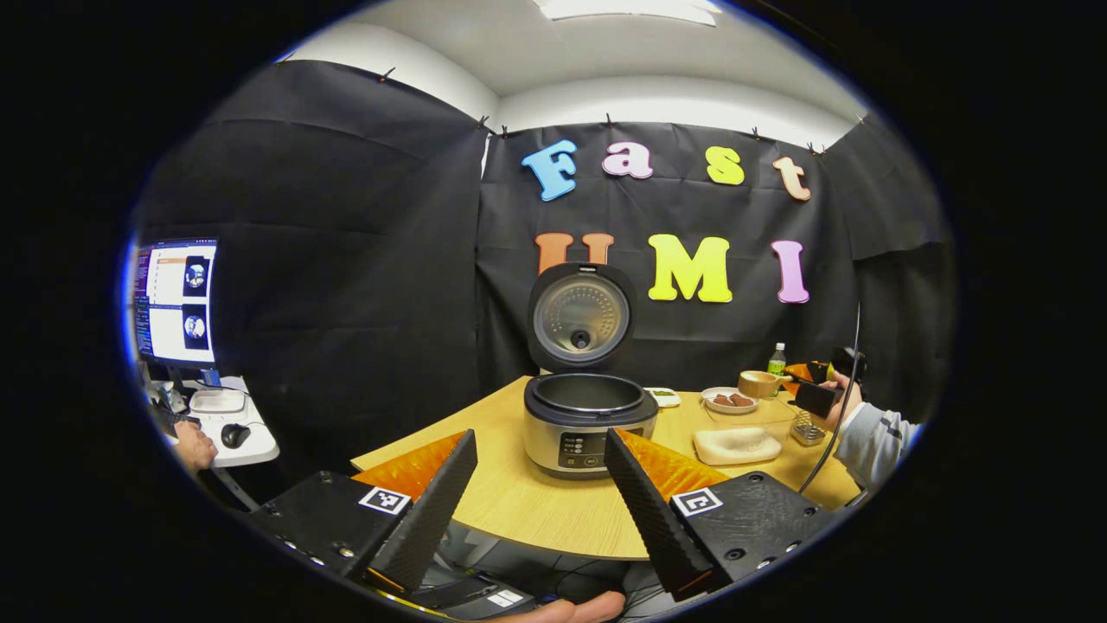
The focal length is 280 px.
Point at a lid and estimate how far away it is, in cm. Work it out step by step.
Pixel: (582, 292)
Edge pixels: (528, 317), (632, 317)
Size in pixels = 632 - 528 = 104 px
Actual size: about 19.5 cm
Distance from the camera = focal length * actual size / size in pixels = 280 * 19.5 / 104 = 52.5 cm
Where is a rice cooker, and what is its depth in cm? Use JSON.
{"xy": [585, 403], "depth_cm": 40.2}
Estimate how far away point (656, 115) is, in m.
1.006
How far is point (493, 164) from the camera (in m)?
1.190
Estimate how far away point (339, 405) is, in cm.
66.2
